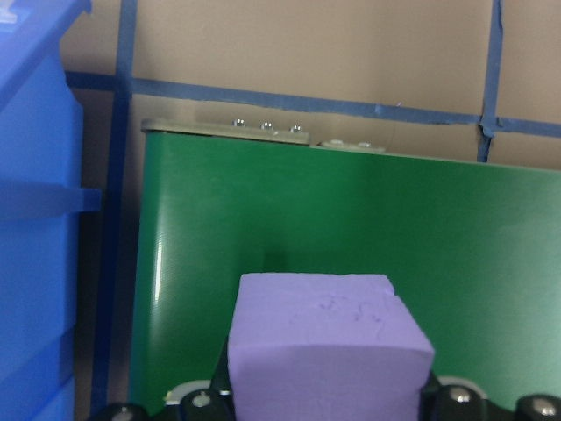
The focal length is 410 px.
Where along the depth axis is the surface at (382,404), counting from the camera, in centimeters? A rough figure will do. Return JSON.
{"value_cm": 13}

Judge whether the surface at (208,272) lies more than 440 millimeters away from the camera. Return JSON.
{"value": false}

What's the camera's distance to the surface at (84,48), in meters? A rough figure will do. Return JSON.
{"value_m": 0.25}

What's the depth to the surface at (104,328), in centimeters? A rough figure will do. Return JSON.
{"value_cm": 26}

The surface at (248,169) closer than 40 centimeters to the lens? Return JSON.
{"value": true}

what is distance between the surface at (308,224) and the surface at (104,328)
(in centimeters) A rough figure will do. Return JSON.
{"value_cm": 15}

